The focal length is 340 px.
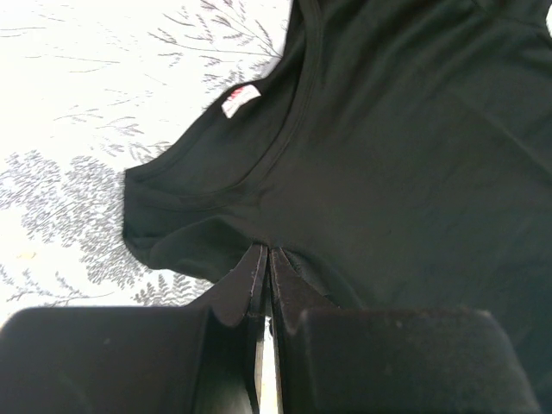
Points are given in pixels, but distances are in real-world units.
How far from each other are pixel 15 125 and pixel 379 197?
310 mm

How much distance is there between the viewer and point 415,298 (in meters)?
0.33

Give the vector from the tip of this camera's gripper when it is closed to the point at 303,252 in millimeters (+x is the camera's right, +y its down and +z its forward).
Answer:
(32, 20, 156)

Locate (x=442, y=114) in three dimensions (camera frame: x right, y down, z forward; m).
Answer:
(0.159, -0.088, 0.307)

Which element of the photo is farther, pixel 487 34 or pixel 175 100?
pixel 487 34

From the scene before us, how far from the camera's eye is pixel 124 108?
0.27 meters

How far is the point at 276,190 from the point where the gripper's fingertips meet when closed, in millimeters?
150

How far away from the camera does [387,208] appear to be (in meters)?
0.31

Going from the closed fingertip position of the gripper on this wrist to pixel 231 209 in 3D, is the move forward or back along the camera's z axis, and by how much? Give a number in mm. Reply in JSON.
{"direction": "forward", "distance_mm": 142}

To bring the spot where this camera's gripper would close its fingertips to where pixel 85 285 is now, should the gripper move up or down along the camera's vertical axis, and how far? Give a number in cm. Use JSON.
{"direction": "down", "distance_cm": 4.6}

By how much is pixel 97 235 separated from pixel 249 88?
17.6 centimetres

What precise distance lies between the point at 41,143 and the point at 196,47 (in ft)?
0.48

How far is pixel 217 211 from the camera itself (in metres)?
0.29

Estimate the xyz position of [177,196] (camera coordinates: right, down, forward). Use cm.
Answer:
(-7.7, -1.2, 28.4)

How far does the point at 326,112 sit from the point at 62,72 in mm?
215

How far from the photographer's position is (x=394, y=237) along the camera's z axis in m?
0.32

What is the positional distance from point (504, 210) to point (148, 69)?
35.1 centimetres

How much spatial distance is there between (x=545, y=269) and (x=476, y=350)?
1.349 feet

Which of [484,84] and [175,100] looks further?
[484,84]

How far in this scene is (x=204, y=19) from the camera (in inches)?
10.65

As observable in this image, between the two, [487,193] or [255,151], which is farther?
[487,193]

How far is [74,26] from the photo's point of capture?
25.9cm

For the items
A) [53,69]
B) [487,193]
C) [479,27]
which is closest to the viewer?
[53,69]

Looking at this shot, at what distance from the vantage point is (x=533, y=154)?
1.063 feet

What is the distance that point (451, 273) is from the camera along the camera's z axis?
0.33m

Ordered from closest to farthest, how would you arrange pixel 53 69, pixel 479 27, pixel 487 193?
pixel 53 69
pixel 479 27
pixel 487 193

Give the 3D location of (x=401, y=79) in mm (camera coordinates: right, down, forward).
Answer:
(117, -115, 297)
